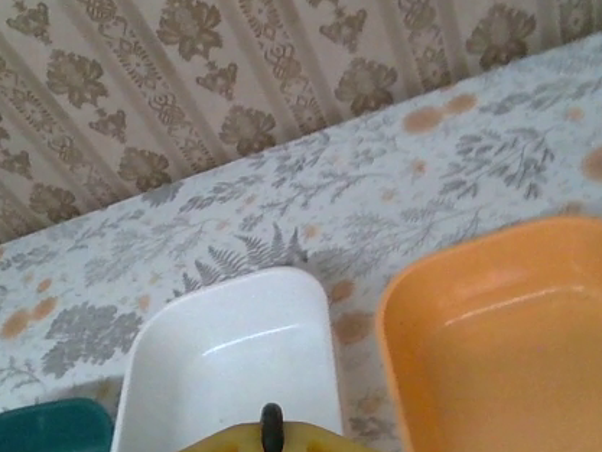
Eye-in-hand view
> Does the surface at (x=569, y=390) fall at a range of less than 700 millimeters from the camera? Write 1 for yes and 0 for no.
1
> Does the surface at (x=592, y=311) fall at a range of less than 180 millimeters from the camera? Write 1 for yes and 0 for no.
0
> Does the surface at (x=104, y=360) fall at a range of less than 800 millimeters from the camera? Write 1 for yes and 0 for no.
1
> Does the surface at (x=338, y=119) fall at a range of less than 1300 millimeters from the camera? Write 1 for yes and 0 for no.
1
